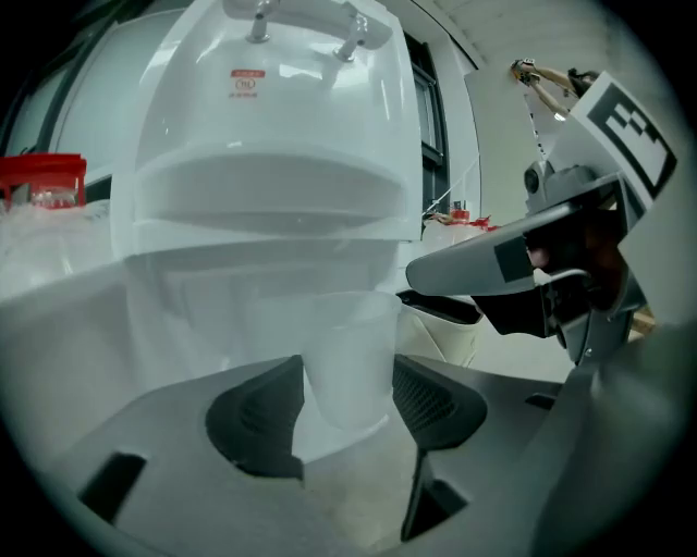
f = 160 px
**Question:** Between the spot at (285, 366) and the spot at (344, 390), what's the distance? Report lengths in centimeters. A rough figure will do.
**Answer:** About 3 cm.

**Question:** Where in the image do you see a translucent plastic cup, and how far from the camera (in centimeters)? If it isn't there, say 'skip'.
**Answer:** (349, 354), 7 cm

